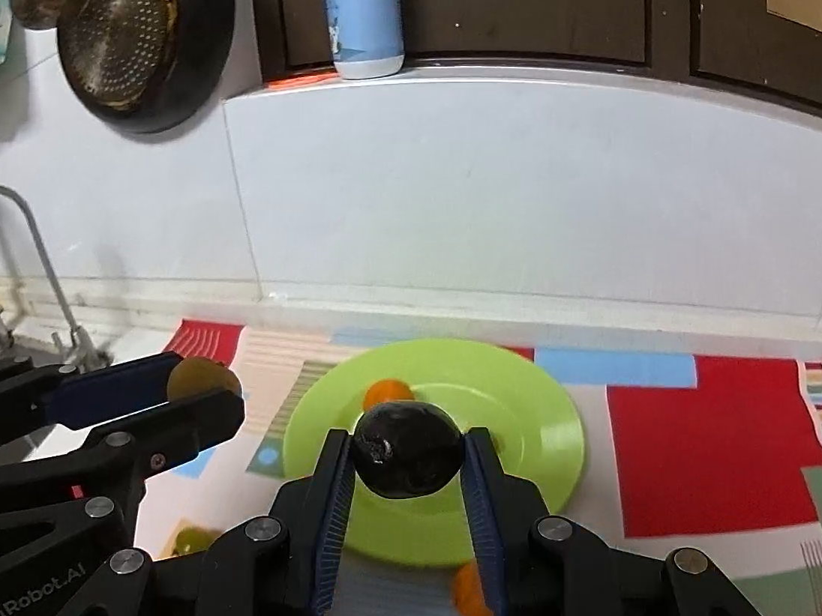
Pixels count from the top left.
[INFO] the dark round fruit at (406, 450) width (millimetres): 29
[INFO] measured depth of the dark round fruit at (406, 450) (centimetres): 11
